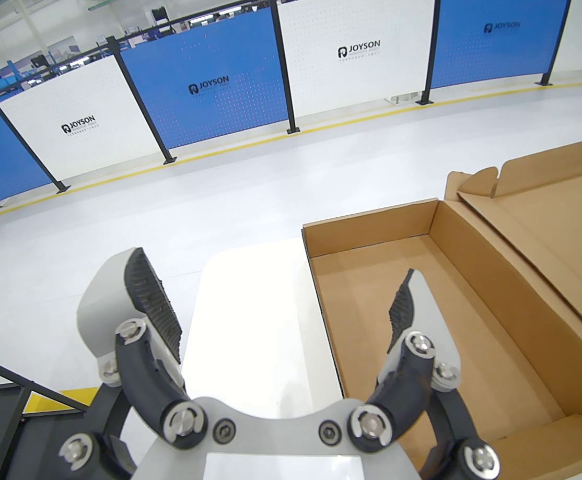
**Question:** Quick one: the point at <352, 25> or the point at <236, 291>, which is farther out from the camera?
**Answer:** point at <352, 25>

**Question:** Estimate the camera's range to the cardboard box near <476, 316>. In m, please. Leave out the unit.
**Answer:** 0.312

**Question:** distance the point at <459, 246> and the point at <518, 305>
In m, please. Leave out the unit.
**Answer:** 0.104

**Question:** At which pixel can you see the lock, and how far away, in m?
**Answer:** Not in the image.

